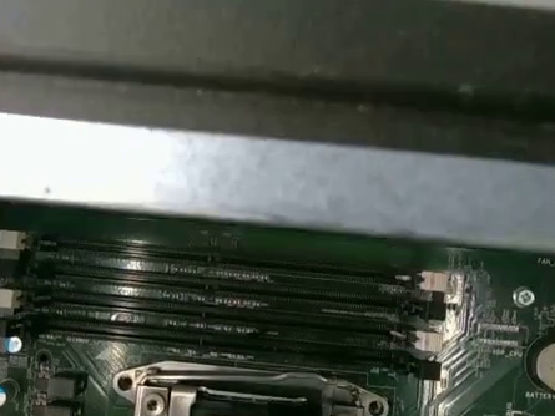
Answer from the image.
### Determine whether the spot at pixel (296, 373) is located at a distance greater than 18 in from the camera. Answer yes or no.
No

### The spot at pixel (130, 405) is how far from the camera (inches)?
7.0 in

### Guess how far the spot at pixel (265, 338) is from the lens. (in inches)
7.1 in

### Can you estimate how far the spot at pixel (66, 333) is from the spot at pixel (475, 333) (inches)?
6.0 in

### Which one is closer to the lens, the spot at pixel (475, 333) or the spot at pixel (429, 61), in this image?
The spot at pixel (429, 61)

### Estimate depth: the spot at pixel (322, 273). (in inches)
7.3 in

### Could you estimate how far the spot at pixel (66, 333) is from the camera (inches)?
7.1 in

